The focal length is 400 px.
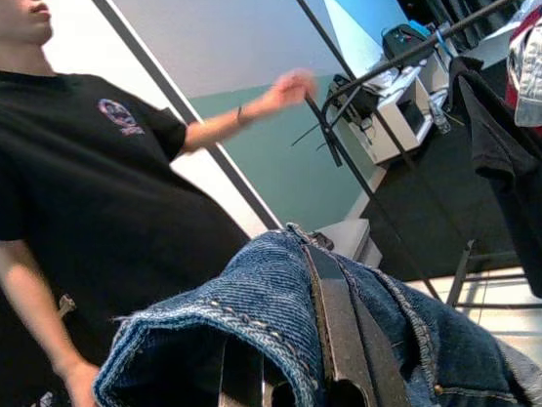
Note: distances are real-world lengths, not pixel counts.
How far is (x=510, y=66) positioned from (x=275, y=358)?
0.888 m

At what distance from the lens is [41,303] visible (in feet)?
2.267

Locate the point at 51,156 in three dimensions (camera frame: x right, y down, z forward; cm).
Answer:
(-36.6, -7.8, 64.9)

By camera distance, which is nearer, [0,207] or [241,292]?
[241,292]

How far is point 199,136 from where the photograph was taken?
1.037m

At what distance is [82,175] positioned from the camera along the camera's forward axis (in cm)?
66.5

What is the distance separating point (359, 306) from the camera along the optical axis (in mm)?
82

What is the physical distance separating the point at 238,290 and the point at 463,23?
91.2cm

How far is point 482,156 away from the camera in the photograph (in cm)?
75.2

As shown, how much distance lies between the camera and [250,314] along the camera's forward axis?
0.069 meters

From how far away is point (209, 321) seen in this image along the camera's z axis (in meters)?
0.068

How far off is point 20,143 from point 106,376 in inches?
26.64

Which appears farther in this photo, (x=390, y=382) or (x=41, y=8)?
(x=41, y=8)

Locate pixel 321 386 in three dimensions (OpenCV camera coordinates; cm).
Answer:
(0.8, 3.0, 6.5)

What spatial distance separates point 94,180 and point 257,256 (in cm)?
65.9

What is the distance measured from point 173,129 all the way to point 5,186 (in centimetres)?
44.5

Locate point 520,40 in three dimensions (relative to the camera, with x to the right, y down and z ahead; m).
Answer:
(0.459, -0.301, 0.742)

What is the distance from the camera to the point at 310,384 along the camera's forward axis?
6.4 cm

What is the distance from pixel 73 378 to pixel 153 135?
20.04 inches

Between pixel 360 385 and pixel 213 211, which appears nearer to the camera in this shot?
pixel 360 385

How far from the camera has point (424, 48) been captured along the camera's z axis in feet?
2.806
